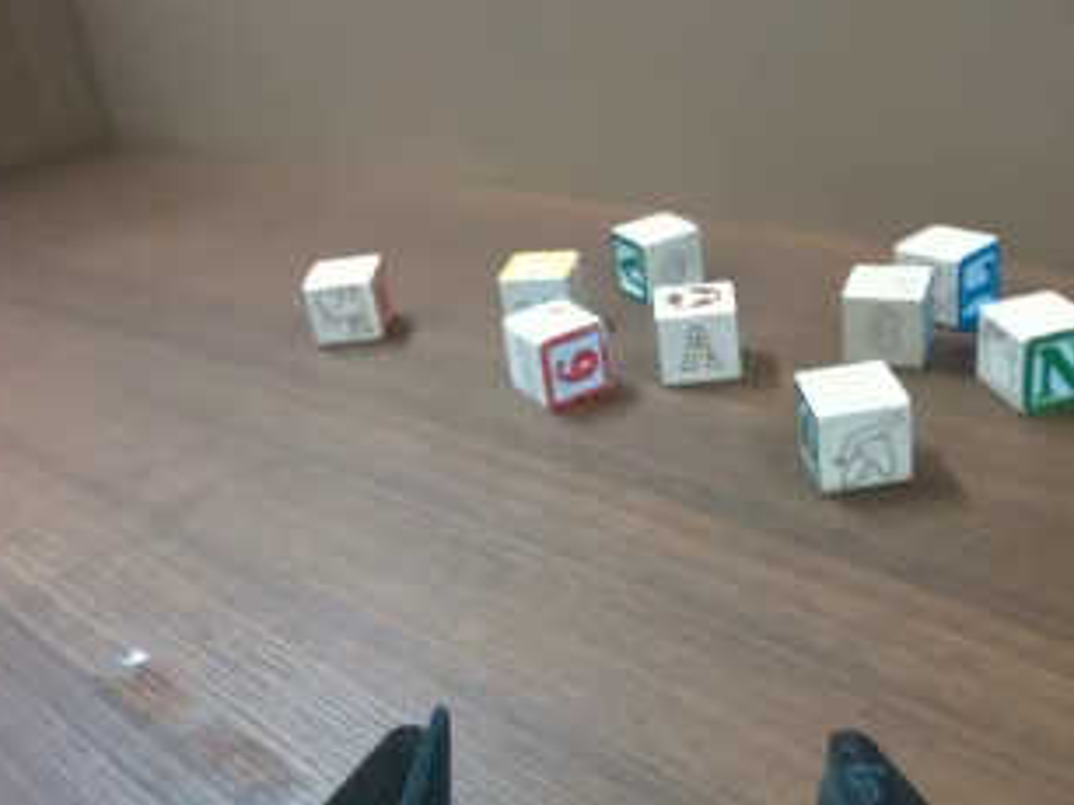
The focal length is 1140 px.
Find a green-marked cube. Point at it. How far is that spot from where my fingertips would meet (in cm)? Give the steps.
Where the fingertips would meet: at (639, 790), depth: about 9.5 cm
Green-marked cube: at (1040, 327), depth: about 38.3 cm
Forward = object depth - fingertip depth = 38.3 - 9.5 = 28.8 cm
Right of the fingertips: about 13.5 cm
Down from the fingertips: about -5.0 cm
Distance = sqrt(forward^2 + right^2 + down^2) = sqrt(28.8^2 + 13.5^2 + (-5.0)^2) = 32.2 cm
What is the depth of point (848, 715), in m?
0.274
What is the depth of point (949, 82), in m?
0.499
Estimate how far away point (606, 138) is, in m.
0.638
